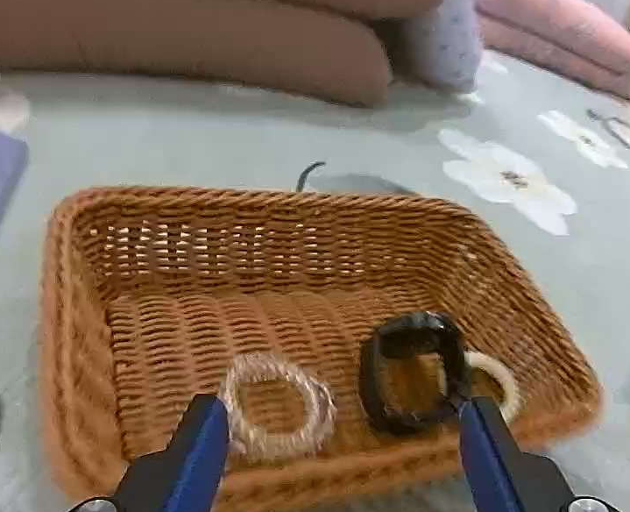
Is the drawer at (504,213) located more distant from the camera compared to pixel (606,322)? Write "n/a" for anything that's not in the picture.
n/a
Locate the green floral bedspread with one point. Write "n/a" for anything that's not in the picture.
(605,210)
